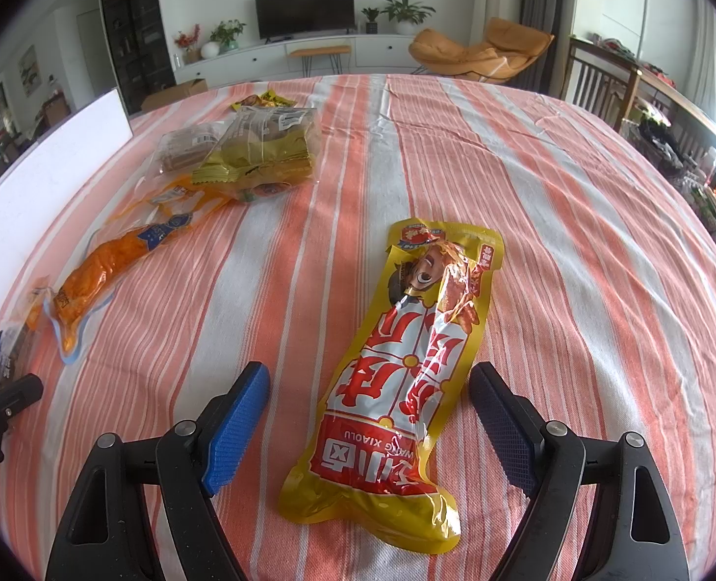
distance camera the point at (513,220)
0.178 m
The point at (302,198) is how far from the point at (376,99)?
0.223 m
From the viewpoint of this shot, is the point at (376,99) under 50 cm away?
yes
